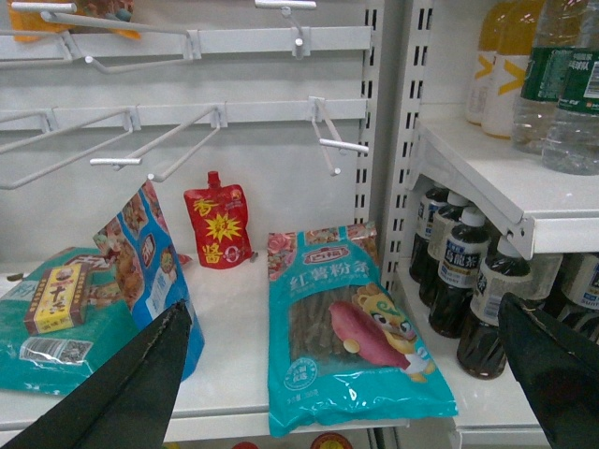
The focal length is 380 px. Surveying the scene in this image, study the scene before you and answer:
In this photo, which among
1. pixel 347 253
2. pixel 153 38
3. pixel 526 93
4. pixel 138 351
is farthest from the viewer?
pixel 347 253

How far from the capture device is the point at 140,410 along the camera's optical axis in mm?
74

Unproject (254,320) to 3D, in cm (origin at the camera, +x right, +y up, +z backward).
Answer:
(-7.8, -12.9, -55.5)

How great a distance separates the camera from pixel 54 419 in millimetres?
62

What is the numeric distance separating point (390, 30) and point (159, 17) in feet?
1.109

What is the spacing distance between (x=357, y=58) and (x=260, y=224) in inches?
12.80

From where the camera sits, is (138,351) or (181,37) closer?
(138,351)

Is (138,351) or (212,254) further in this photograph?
(212,254)

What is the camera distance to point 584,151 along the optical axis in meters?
0.373

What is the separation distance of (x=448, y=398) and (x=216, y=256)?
16.86 inches

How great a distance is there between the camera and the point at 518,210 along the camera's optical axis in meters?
0.321

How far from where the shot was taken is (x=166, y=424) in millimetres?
86

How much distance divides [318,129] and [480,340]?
15.72 inches

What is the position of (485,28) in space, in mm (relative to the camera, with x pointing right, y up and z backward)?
(244, 282, -511)

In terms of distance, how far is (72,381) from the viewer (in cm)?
42.0

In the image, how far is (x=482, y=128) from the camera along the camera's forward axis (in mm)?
535

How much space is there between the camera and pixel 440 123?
59.2 cm

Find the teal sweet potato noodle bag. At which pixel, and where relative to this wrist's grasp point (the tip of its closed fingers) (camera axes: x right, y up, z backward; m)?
[346, 346], offset (0.038, -0.112, -0.347)
